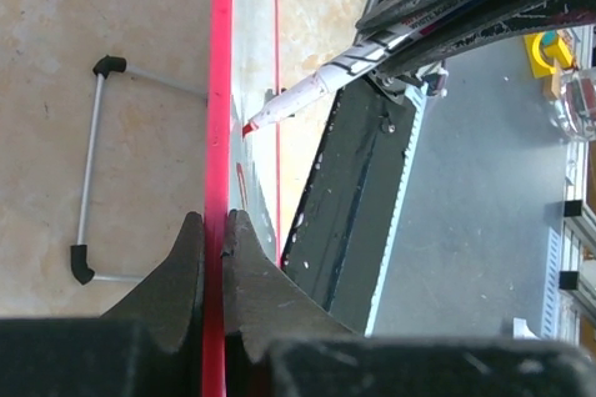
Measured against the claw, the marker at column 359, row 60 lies right.
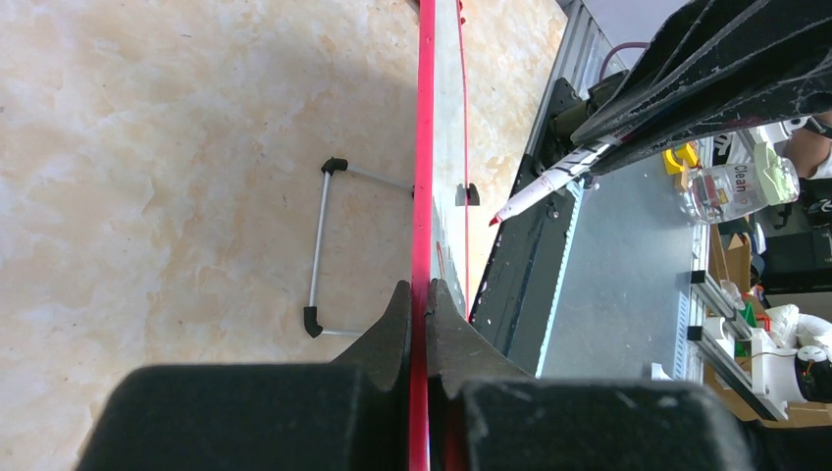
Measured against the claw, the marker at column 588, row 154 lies right.
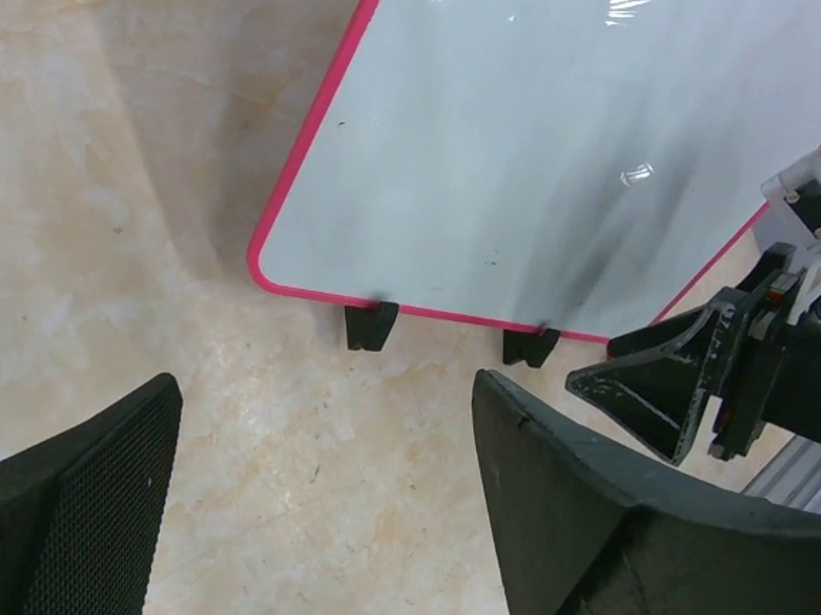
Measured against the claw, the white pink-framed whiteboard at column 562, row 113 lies right.
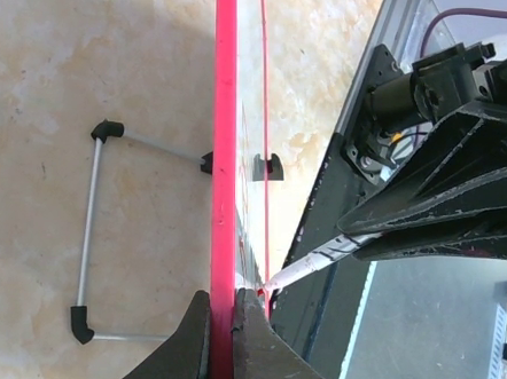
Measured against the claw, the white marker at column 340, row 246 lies right.
